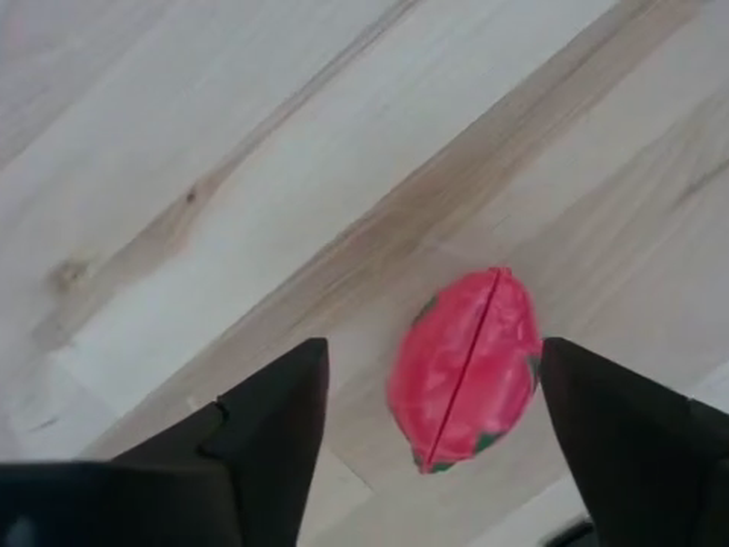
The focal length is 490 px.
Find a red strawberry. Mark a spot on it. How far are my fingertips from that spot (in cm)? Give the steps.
Where the fingertips would meet: at (439, 364), depth ≈ 11.0 cm
Red strawberry: at (465, 369), depth ≈ 15.1 cm
Ahead = object depth - fingertip depth = 15.1 - 11.0 = 4.1 cm
Right of the fingertips ≈ 1.2 cm
Down from the fingertips ≈ 0.9 cm
Total distance = √(ahead² + right² + down²) = √(4.1² + 1.2² + 0.9²) = 4.4 cm
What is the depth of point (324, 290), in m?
0.19
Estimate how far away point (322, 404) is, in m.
0.10
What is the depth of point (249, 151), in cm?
17.4
